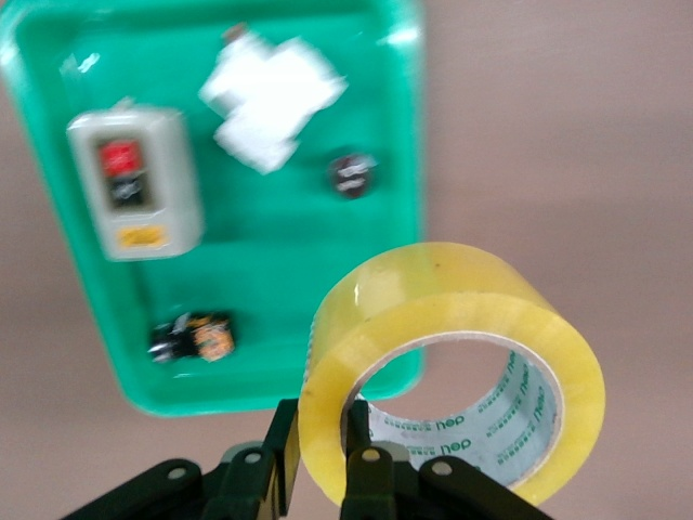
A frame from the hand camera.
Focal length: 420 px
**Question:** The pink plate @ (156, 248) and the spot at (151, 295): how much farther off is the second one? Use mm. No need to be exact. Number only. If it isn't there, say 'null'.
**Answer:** null

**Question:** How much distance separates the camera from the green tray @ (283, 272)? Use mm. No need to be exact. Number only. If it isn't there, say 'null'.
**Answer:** 355

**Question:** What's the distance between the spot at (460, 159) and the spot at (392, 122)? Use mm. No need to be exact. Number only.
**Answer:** 65

